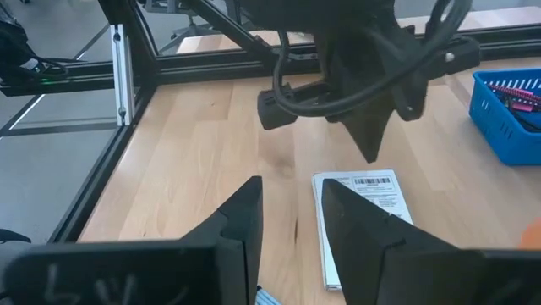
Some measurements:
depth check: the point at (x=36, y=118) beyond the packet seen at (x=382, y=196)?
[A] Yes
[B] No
[A] Yes

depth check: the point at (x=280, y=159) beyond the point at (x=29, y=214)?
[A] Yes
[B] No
[B] No

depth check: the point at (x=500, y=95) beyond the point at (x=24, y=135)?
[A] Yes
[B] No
[B] No

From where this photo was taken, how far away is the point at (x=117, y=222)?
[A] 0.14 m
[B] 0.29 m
[B] 0.29 m

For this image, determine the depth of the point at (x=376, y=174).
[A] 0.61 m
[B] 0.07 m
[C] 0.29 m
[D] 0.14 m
[C] 0.29 m

